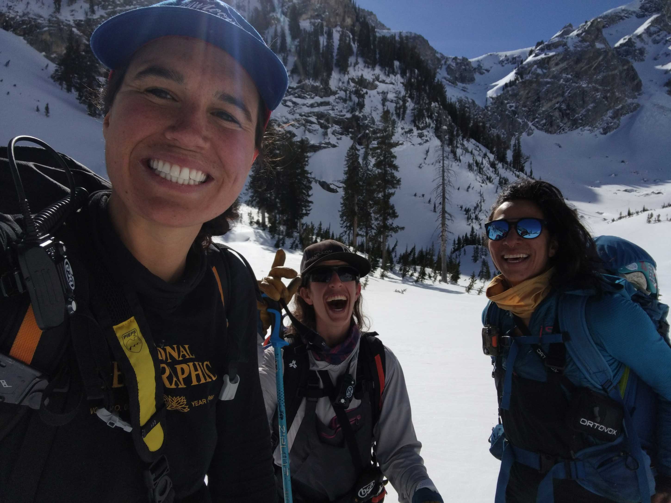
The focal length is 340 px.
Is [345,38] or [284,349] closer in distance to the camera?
[284,349]

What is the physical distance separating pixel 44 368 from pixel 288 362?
55.4 inches

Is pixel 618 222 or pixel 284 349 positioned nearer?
pixel 284 349

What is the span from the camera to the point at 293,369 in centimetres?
209

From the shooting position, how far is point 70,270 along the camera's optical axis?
90 cm

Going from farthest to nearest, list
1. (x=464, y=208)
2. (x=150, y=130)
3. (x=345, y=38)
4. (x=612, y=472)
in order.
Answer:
(x=345, y=38), (x=464, y=208), (x=612, y=472), (x=150, y=130)

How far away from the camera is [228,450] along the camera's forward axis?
1.49 m

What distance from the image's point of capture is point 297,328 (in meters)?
2.16

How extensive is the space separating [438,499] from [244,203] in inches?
1474

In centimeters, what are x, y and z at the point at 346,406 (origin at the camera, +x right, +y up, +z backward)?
(7, -93, -203)

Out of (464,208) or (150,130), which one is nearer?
(150,130)

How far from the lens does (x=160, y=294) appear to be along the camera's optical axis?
1165 millimetres

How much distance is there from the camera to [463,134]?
72.6 m

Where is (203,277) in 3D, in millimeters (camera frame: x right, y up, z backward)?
(-554, -110, -1420)

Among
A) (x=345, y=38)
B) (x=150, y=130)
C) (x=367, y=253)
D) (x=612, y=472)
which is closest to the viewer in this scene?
(x=150, y=130)

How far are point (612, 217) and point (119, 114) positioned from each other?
68.7 m

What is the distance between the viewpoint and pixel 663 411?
1.94 m

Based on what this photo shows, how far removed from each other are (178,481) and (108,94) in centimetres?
145

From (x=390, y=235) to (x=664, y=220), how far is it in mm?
20616

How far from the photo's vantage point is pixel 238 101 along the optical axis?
1245 millimetres

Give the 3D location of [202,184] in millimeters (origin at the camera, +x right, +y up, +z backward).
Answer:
(-464, 233, -1177)

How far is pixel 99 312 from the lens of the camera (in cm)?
97

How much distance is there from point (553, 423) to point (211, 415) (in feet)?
6.37
